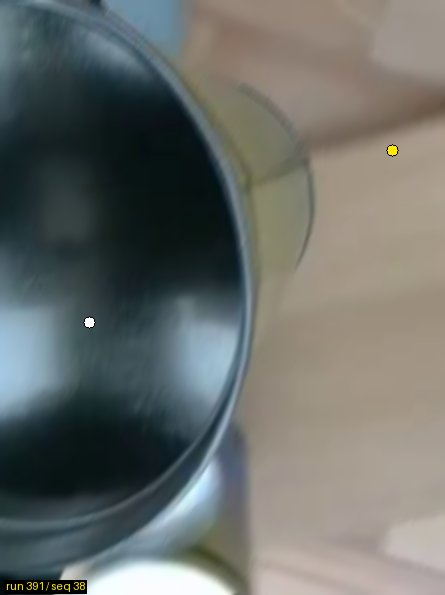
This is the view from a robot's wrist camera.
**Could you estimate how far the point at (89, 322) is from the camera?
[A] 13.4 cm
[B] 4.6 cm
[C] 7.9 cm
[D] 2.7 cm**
[C]

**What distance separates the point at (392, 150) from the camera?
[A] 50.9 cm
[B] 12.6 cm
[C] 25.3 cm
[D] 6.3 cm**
[C]

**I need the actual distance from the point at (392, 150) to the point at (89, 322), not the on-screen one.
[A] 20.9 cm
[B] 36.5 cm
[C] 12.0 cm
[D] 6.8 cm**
[A]

